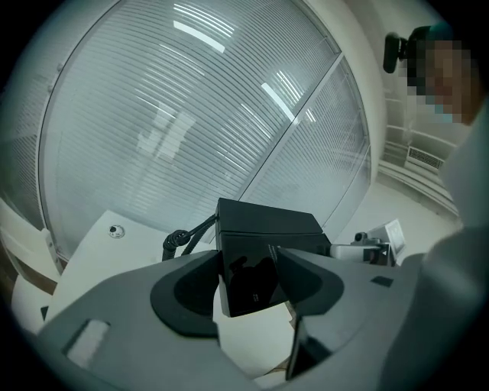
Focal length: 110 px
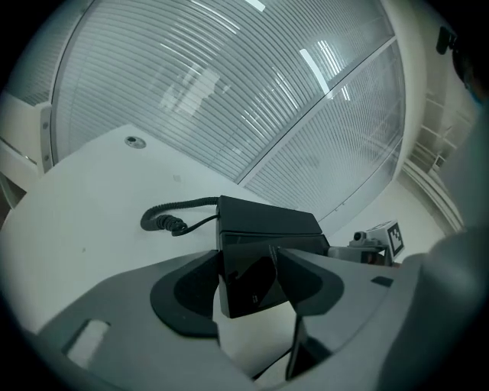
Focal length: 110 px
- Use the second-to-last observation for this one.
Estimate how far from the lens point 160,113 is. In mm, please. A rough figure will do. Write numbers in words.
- two hundred ninety-seven millimetres
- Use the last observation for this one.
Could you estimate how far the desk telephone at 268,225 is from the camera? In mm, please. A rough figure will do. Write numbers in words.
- one hundred seventeen millimetres
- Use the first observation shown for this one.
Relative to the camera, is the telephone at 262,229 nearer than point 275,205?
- yes
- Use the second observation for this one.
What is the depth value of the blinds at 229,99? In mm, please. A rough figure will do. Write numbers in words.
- three hundred forty-one millimetres
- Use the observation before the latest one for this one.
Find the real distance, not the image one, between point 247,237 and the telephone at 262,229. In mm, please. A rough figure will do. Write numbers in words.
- nineteen millimetres
